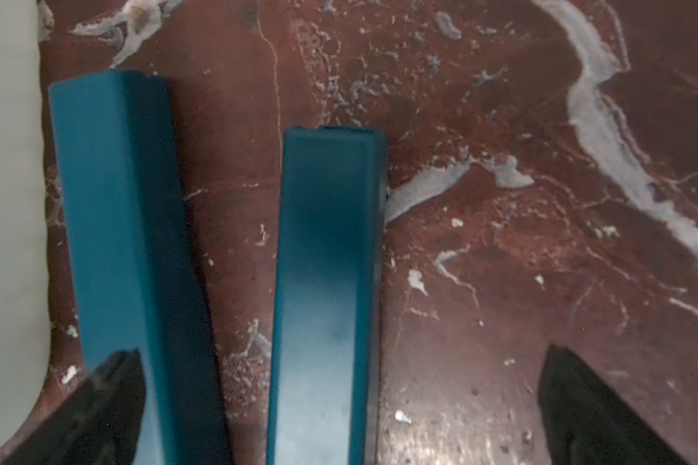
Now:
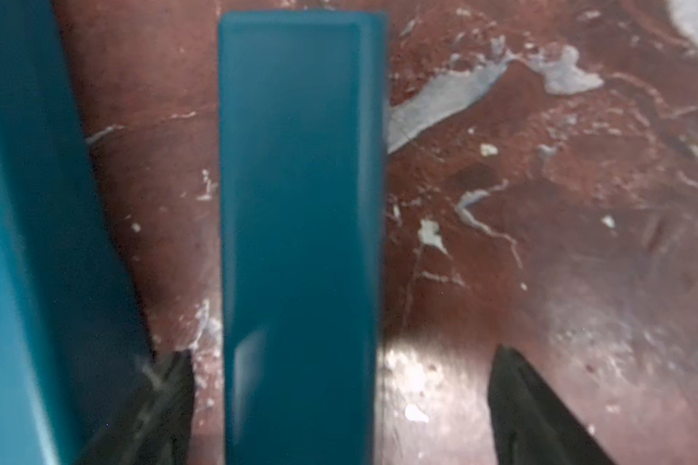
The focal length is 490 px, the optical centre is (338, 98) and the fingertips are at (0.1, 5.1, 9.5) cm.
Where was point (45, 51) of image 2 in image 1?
[165, 138]
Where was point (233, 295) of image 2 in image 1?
[280, 321]
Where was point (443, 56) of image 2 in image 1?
[427, 156]
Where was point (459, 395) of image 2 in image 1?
[434, 402]
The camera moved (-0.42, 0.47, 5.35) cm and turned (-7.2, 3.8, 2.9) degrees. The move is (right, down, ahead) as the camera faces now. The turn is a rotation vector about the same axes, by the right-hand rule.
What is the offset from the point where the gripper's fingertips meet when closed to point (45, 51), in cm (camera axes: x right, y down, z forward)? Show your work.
In image 1: (165, 138)
Lens distortion: small
Corrected for the turn = (165, 138) rotated by (7.2, -3.8, -2.9) degrees = (129, 86)
Disparity in x = 129 - 45 = 84 px
Pixels from centre = 129 - 338 = -209 px
Depth = (focal length * move right - pixels from centre * move ahead) / disparity = (490 * (-0.42) - (-209) * 5.35) / 84 = (-205.8 - (-1118.15)) / 84 = 912.35 / 84 = 10.9 cm
Right of the camera = (x - centre x) * depth / focal length = (45 - 338) * 10.9 / 490 = -6.5 cm
Down from the camera = (y - centre y) * depth / focal length = (51 - 98) * 10.9 / 490 = -1.0 cm
From the fingertips = (right, down, depth) - fingertips = (-6.5, -1.0, 10.9) - (0.1, 5.1, 9.5) = (-6.6, -6.1, 1.4) cm
Between the fingers? no
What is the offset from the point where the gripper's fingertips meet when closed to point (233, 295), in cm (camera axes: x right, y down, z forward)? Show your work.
In image 1: (280, 321)
Lens distortion: small, but non-square pixels can throw off triangulation
Estimated depth ≈ 8.2 cm
Right of the camera ≈ -1.8 cm
Down from the camera ≈ 3.1 cm
From the fingertips = (right, down, depth) - fingertips = (-1.8, 3.1, 8.2) - (0.1, 5.1, 9.5) = (-1.9, -2.0, -1.3) cm
Between the fingers? no
